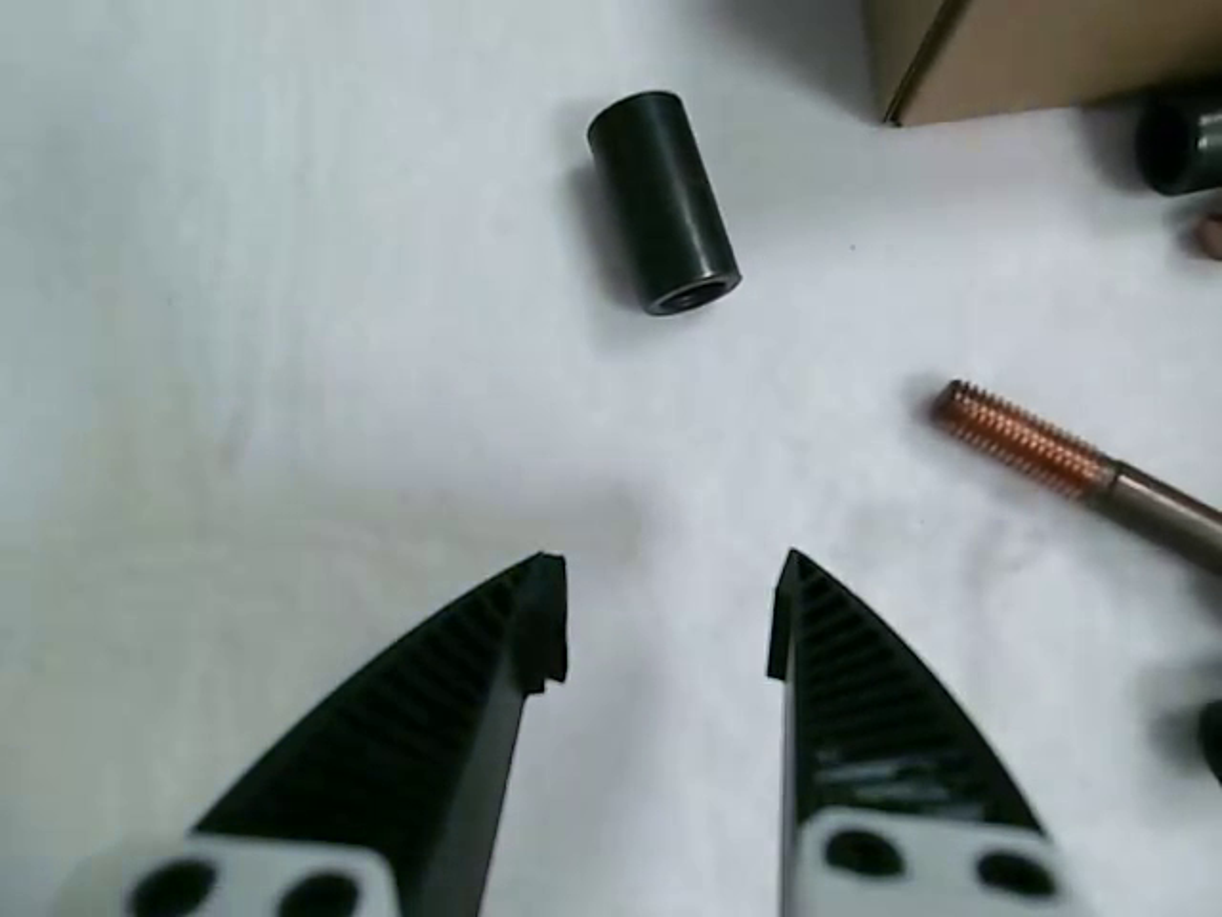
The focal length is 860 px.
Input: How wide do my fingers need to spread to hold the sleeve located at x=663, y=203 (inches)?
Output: 0.7 inches
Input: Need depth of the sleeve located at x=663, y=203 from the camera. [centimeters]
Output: 15.3 centimeters
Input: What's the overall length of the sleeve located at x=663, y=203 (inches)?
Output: 1.5 inches
